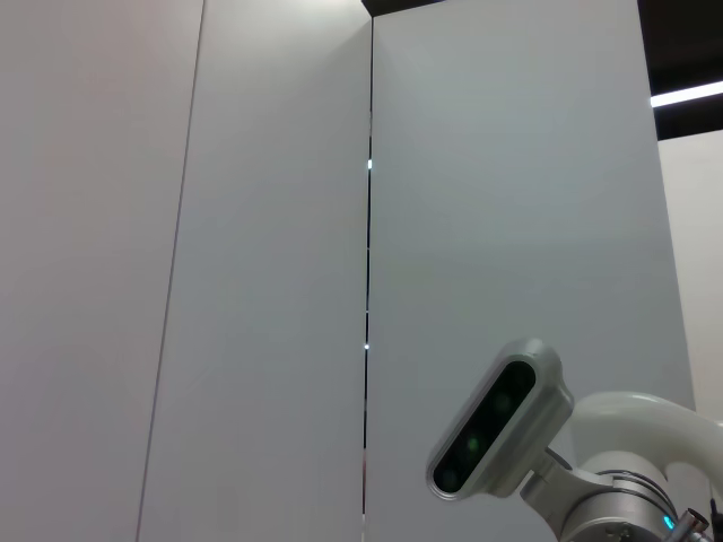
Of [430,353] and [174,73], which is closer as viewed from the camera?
[174,73]

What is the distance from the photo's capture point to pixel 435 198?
99.4cm

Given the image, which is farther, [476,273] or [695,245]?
[695,245]

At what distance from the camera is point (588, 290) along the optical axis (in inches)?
33.74

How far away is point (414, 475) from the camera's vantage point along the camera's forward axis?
2.933 feet

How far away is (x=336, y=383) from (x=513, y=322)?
24.2cm

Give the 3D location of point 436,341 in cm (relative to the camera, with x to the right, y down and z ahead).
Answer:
(11.2, 9.2, 93.1)

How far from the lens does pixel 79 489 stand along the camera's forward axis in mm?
499

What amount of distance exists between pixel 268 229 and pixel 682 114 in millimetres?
3562

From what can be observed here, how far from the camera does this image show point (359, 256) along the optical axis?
0.993 m

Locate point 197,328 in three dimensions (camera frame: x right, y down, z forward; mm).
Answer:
(-146, 51, 642)

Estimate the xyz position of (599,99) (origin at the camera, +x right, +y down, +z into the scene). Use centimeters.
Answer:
(32.5, -23.1, 92.0)

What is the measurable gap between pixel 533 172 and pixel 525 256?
120mm

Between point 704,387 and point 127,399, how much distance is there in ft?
7.916

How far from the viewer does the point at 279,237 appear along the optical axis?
79.4 centimetres

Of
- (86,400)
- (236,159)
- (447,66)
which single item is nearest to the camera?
(86,400)

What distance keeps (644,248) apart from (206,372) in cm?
54.1

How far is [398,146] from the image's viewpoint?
1050 millimetres

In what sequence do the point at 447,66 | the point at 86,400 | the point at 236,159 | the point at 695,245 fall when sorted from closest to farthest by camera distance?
the point at 86,400
the point at 236,159
the point at 447,66
the point at 695,245

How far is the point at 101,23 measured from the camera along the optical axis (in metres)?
0.568

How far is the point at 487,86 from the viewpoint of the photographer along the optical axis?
1.007m

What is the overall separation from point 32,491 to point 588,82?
81.5 centimetres

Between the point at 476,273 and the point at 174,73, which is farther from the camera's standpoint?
the point at 476,273
